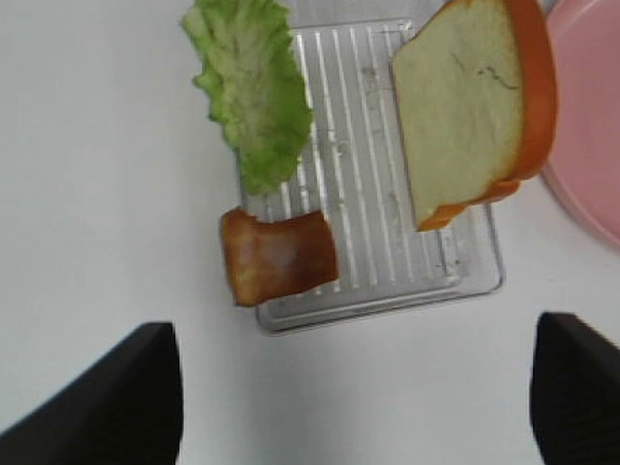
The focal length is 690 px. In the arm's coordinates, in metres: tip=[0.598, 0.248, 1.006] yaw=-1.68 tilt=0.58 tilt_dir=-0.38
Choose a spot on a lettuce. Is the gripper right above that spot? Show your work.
Lettuce: at (234, 24)
Spot straight below the gripper: (255, 331)
Error right in the image ≈ -0.021 m
Error up in the image ≈ 0.162 m
Image right, in the arm's axes = (cos(yaw), sin(yaw)) = (cos(-1.68), sin(-1.68)) = (-0.109, -0.994)
Image up, in the arm's axes = (-sin(yaw), cos(yaw)) = (0.994, -0.109)
Move = error right × image right + error up × image up = -0.021 × (-0.109, -0.994) + 0.162 × (0.994, -0.109) = (0.163, 0.003) m
Target = tip + move = (0.598, 0.248) + (0.163, 0.003) = (0.761, 0.251) m
Length of the move = √(0.163² + 0.003²) = 0.163 m
Lined up (within 0.02 m)? 0.163 ≥ 0.02, so no
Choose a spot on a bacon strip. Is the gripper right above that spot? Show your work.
Bacon strip: at (285, 257)
Spot straight below the gripper: (255, 331)
Error right in the image ≈ 0.015 m
Error up in the image ≈ 0.041 m
Image right, in the arm's axes = (cos(yaw), sin(yaw)) = (cos(-1.68), sin(-1.68)) = (-0.109, -0.994)
Image up, in the arm's axes = (-sin(yaw), cos(yaw)) = (0.994, -0.109)
Move = error right × image right + error up × image up = 0.015 × (-0.109, -0.994) + 0.041 × (0.994, -0.109) = (0.039, -0.019) m
Target = tip + move = (0.598, 0.248) + (0.039, -0.019) = (0.637, 0.229) m
Length of the move = √(0.039² + (-0.019)²) = 0.043 m
Lined up (within 0.02 m)? 0.043 ≥ 0.02, so no
